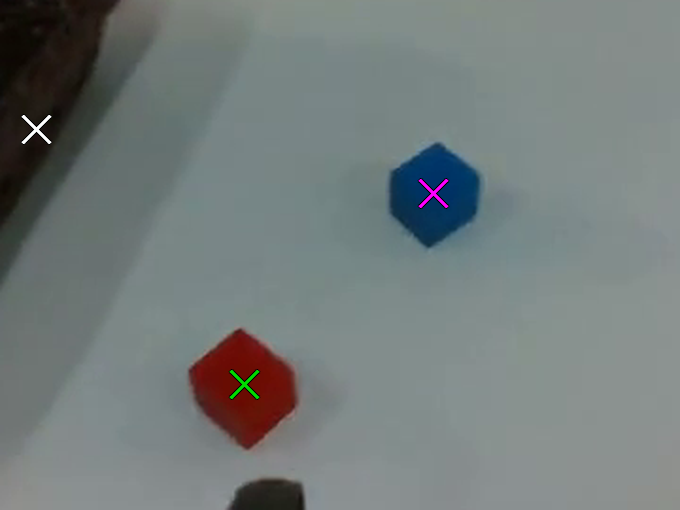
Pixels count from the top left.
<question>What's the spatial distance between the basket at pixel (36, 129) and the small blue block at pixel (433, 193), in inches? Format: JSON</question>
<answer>{"result_in": 7.1}</answer>
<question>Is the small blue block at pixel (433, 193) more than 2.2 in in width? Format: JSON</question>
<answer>{"result": false}</answer>
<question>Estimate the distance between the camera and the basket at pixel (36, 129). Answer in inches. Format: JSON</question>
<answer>{"result_in": 20.4}</answer>
